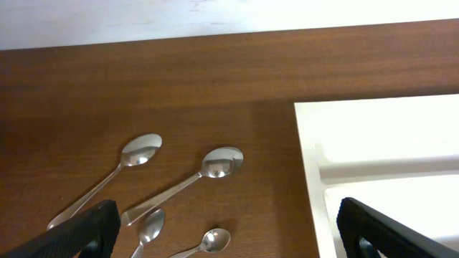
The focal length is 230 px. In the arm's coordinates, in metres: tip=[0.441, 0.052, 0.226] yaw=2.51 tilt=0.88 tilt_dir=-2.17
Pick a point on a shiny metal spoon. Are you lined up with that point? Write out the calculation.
Shiny metal spoon: pixel (140, 149)
Where the gripper would land if it went straight down: (233, 227)
Offset right in the picture ~ -0.137 m
Offset up in the picture ~ 0.104 m
Picture right, in the arm's axes = (cos(yaw), sin(yaw)) = (cos(2.51), sin(2.51)) = (-0.807, 0.590)
Picture up, in the arm's axes = (-sin(yaw), cos(yaw)) = (-0.590, -0.807)
Move = offset right * picture right + offset up * picture up = -0.137 * (-0.807, 0.590) + 0.104 * (-0.590, -0.807) = (0.049, -0.165) m
Target = tip + move = (0.441, 0.052) + (0.049, -0.165) = (0.490, -0.113) m
Length of the move = sqrt(0.049**2 + (-0.165)**2) = 0.172 m
Lined up (within 0.02 m)? 0.172 >= 0.02, so no
